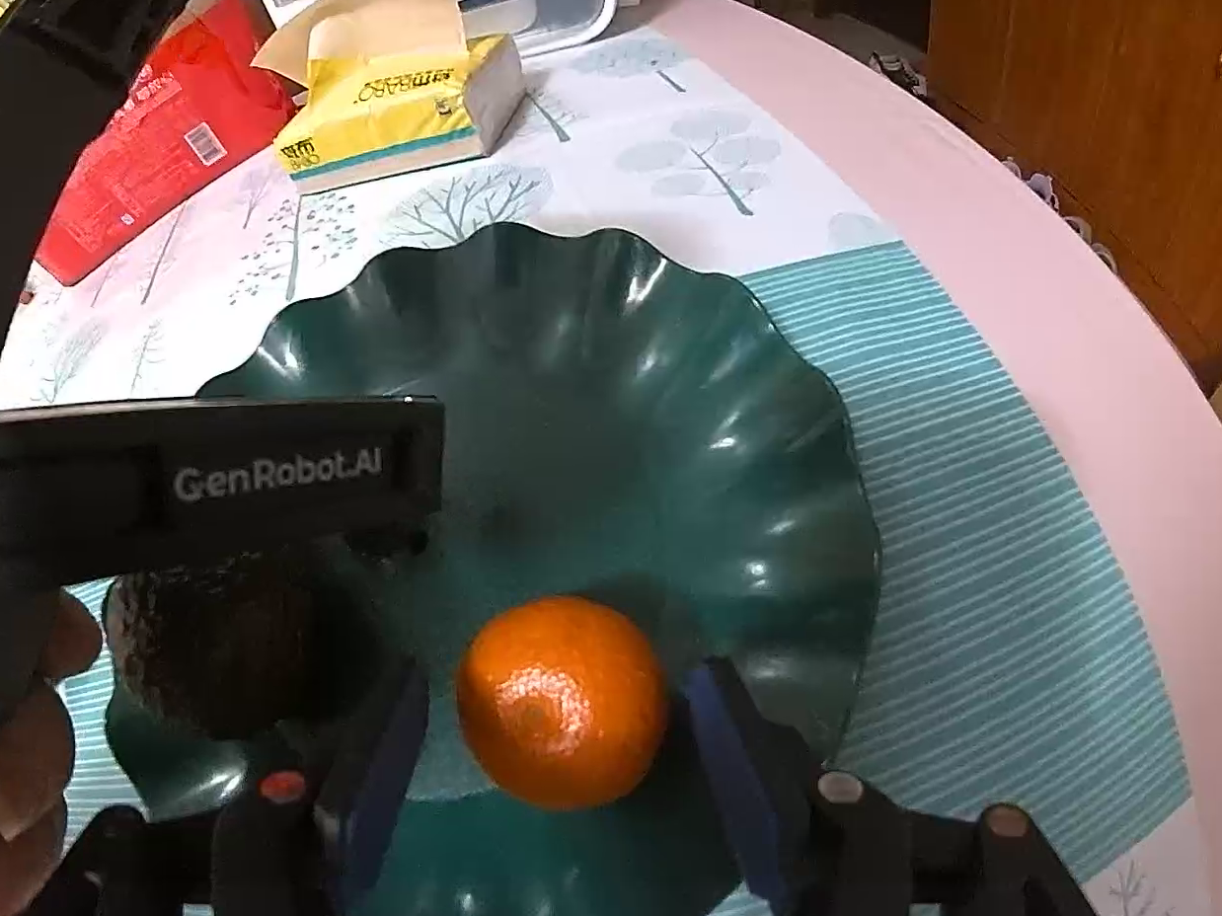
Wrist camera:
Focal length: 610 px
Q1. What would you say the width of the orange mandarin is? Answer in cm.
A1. 4.3 centimeters.

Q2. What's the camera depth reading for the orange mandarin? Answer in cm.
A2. 11.0 centimeters.

